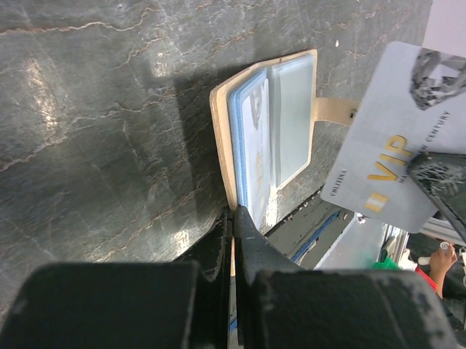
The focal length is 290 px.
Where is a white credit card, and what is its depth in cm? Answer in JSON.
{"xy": [411, 113], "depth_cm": 12.2}
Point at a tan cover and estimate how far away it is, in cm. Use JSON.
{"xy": [328, 109], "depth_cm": 23.7}
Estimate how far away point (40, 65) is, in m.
0.093
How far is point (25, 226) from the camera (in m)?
0.102
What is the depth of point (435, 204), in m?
0.130
